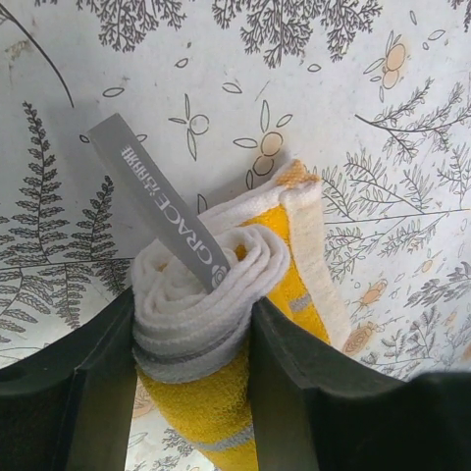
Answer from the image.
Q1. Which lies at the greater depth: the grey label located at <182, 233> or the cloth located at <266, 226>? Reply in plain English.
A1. From the camera's viewpoint, the farther of the grey label located at <182, 233> and the cloth located at <266, 226> is the cloth.

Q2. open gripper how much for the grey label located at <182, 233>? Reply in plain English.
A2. The real-world width of the grey label located at <182, 233> is close to 11 mm.

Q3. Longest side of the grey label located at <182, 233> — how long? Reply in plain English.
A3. Judging from the image, the grey label located at <182, 233> is about 56 mm long.

